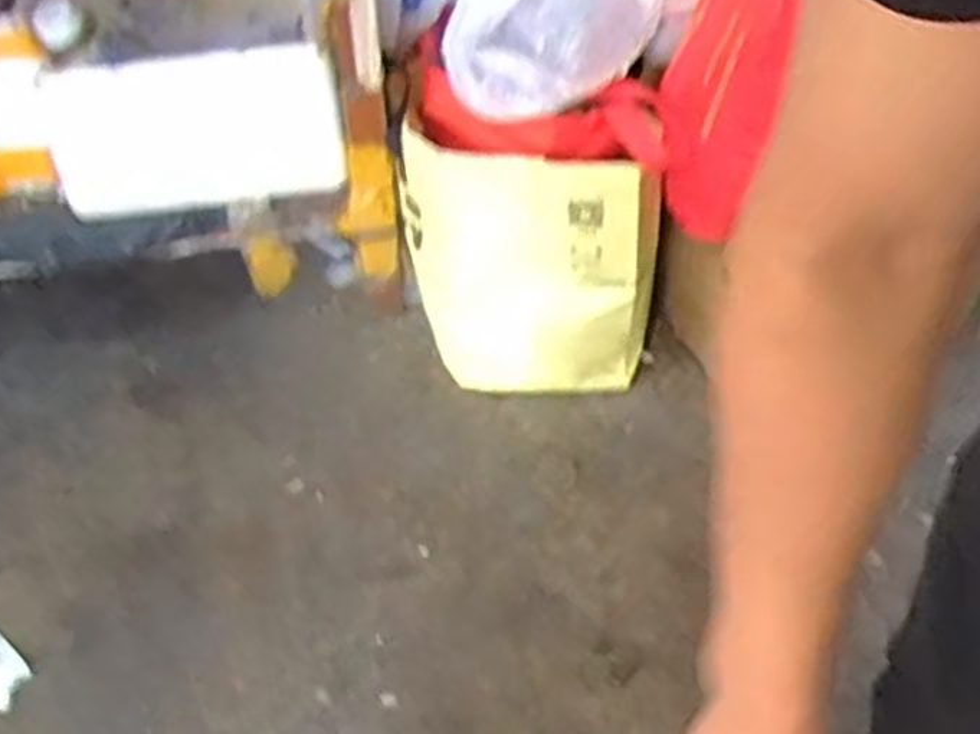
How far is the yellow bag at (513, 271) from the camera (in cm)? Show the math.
Endpoints: (523, 156), (523, 394)
Real size ≈ 22.0 cm
Size in pixels = 394 − 156 = 238 px
Focal length ≈ 1070 px
Depth = focal length × real size / size in pixels = 1070 × 22.0 / 238 = 98.9 cm
